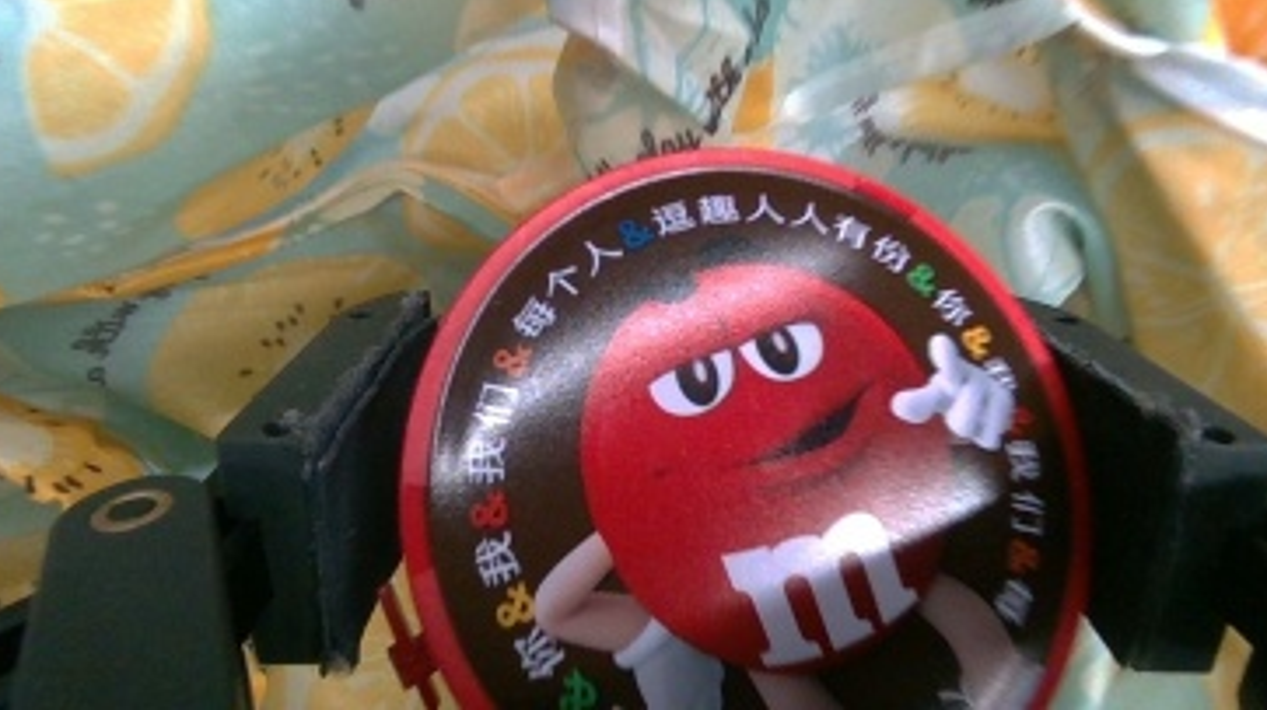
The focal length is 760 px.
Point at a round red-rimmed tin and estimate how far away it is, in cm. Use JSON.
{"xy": [778, 529], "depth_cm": 5.6}
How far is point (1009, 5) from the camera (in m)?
0.11
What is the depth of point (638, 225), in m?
0.06
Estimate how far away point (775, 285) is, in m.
0.06
